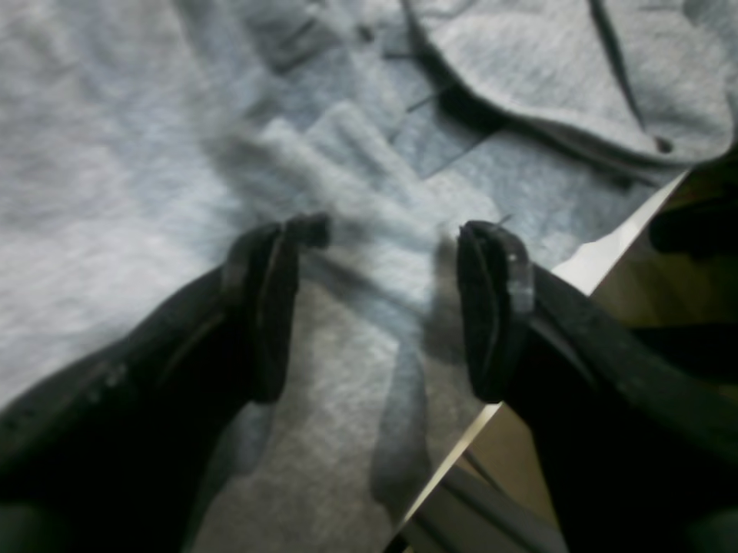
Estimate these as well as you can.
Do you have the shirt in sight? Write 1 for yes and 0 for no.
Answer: 1
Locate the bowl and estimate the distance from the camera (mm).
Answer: Not in frame.
